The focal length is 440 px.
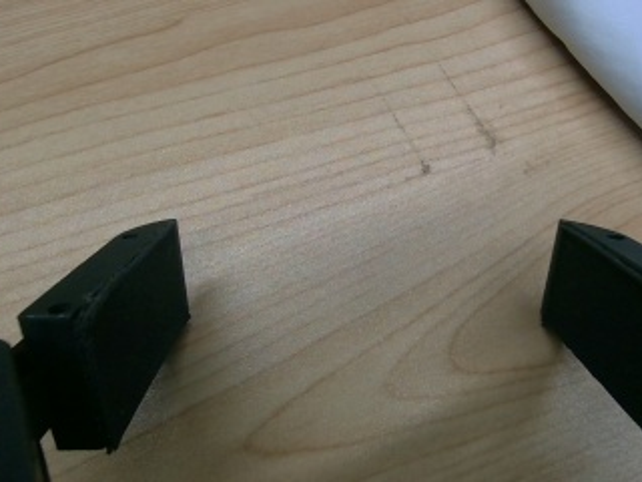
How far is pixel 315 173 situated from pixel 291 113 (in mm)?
22

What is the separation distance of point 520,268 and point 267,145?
7.3cm

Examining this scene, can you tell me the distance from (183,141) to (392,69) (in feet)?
0.217

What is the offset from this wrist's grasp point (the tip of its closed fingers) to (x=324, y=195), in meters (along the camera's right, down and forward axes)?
(-0.011, -0.019, 0.001)

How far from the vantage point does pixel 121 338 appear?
2.66 inches

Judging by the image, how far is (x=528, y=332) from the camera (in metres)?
0.098

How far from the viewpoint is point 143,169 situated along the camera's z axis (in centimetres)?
11.9

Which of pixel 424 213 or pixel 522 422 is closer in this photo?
pixel 522 422

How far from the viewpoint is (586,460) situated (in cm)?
8.6

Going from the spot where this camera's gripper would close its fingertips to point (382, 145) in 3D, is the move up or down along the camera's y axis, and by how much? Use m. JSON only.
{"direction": "up", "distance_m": 0.034}

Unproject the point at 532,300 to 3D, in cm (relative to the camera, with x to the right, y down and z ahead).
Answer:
(5.0, 1.4, 10.1)

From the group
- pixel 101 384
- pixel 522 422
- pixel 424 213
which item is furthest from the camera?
pixel 424 213

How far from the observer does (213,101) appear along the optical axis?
0.422 feet

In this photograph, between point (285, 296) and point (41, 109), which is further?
point (41, 109)

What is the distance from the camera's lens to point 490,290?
0.335 feet

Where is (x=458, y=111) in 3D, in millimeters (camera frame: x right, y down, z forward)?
(40, -38, 126)

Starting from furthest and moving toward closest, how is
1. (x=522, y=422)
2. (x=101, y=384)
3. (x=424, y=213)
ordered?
(x=424, y=213), (x=522, y=422), (x=101, y=384)

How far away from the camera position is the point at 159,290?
0.079 metres

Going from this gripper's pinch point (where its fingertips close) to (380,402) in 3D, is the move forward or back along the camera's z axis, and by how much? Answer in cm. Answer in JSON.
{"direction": "back", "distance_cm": 2.1}

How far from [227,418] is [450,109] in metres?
0.101

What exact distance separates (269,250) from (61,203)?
57mm

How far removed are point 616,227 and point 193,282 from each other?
10.6 centimetres

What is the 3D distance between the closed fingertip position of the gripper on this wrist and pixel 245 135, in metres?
0.051

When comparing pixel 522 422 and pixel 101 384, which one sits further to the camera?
pixel 522 422

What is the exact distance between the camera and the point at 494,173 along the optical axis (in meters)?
0.116

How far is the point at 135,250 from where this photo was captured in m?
0.076

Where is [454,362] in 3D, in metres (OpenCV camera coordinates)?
(0.029, 0.027, 0.095)
